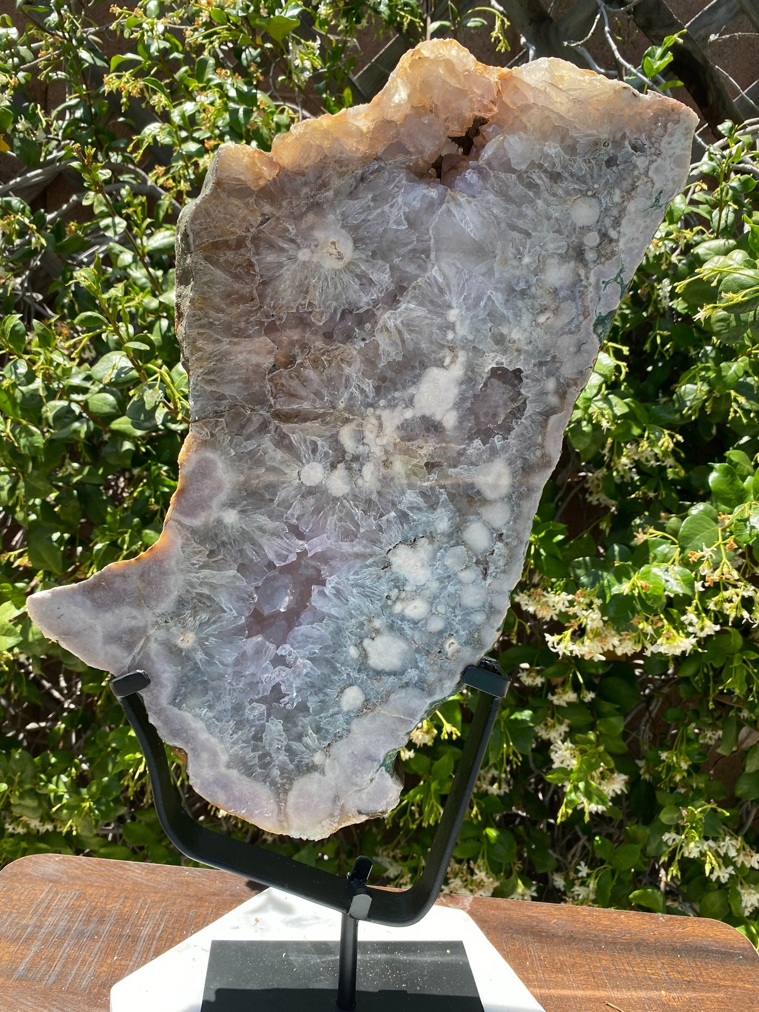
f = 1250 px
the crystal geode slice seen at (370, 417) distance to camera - 58 centimetres
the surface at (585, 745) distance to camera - 82 centimetres
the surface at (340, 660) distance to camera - 60 centimetres
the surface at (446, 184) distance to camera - 56 centimetres
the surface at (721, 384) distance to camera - 79 centimetres
